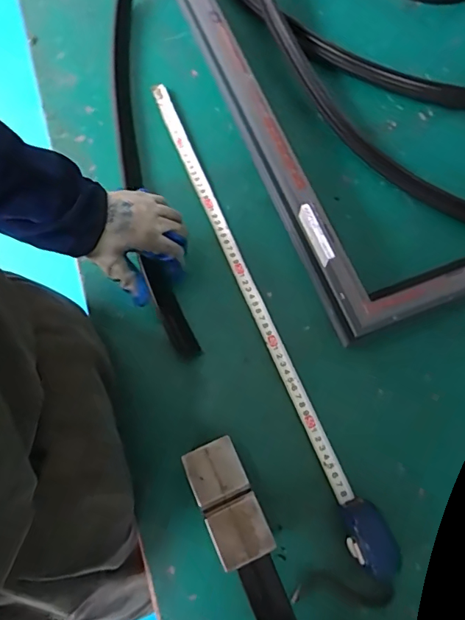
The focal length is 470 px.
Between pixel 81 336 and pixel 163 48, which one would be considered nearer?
pixel 81 336

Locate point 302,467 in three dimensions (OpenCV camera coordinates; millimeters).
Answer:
(73, 167, 494)

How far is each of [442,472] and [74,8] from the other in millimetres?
820

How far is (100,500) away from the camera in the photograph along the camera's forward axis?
1.261 ft

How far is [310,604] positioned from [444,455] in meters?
0.208

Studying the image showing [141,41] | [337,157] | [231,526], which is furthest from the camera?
[141,41]

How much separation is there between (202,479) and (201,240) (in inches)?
11.46

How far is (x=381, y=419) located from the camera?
524mm

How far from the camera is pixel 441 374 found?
527 millimetres

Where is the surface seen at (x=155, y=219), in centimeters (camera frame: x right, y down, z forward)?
(-8.1, -9.5, 49.1)

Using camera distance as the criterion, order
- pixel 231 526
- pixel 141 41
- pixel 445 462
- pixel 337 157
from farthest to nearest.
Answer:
pixel 141 41 > pixel 337 157 > pixel 445 462 > pixel 231 526

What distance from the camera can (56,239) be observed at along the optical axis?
1.499 ft

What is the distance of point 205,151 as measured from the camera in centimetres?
63.9

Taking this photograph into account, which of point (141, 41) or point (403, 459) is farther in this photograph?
point (141, 41)

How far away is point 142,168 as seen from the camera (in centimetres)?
63.3

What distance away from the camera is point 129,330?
0.544m

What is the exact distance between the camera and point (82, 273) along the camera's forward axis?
1.903ft

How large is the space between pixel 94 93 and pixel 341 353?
50.3cm

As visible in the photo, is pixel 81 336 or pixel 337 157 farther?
pixel 337 157

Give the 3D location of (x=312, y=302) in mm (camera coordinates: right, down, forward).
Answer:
(94, -9, 551)

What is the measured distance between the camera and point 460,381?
0.524 metres

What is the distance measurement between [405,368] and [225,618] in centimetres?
31.8

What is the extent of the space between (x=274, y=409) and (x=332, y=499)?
4.32 inches
